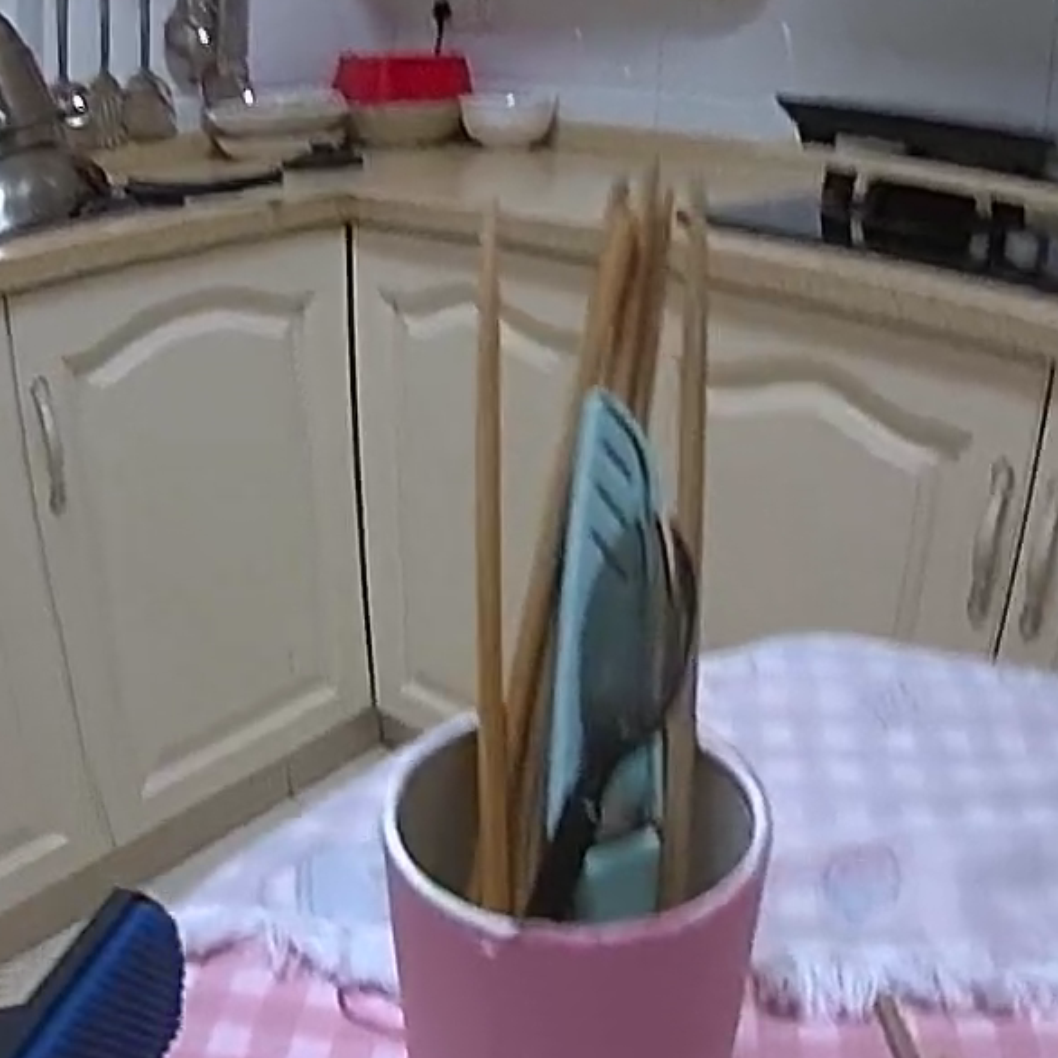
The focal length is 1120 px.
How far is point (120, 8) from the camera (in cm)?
135.8
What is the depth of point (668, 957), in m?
0.196
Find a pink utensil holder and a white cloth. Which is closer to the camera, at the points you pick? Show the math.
Pink utensil holder: at (564, 1057), depth ≈ 20.3 cm
White cloth: at (955, 811), depth ≈ 38.5 cm
Comparison: 20.3 < 38.5
Closer to the camera: pink utensil holder
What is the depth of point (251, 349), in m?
1.149
